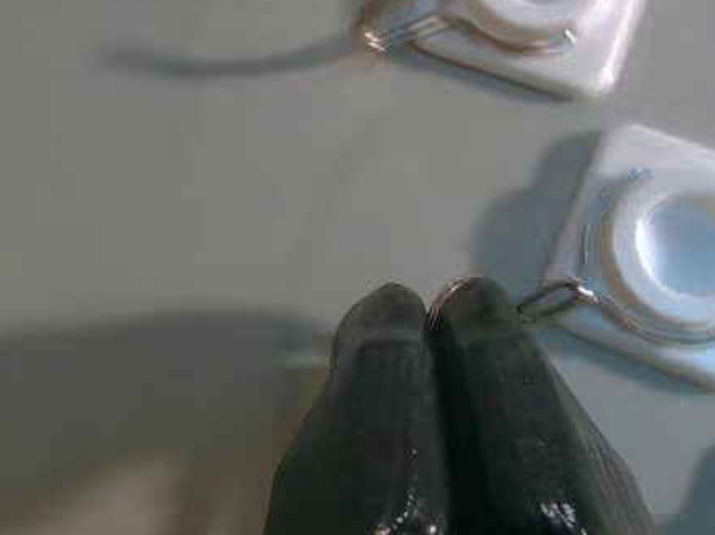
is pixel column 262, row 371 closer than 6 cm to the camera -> no
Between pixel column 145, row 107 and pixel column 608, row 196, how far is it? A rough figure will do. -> 10 cm
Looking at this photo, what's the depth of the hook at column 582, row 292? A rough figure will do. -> 12 cm
